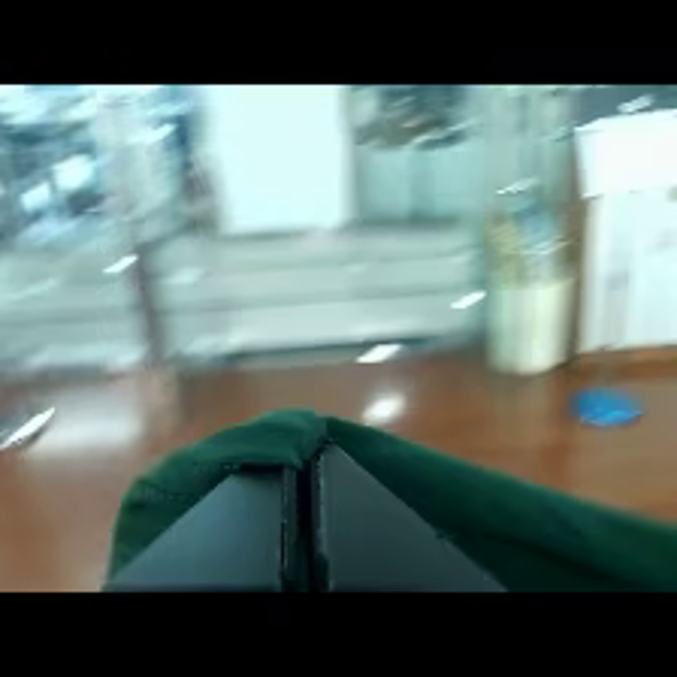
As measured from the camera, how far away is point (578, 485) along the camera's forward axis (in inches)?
43.58

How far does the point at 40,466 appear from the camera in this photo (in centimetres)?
123.8

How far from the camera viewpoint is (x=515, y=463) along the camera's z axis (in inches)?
46.02

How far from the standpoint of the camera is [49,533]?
107.8 cm

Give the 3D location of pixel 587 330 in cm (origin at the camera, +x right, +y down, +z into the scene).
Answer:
(53.9, -3.8, 143.9)

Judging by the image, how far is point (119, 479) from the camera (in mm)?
1192

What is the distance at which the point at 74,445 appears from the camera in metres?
1.291

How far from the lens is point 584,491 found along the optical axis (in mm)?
1094

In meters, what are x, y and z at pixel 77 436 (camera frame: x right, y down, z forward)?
(-0.433, 0.157, 1.318)

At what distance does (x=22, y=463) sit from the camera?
124.8 centimetres

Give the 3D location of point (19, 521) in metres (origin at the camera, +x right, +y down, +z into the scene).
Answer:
(-0.451, 0.261, 1.106)

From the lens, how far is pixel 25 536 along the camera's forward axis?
3.520 feet

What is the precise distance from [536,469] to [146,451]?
0.652 m
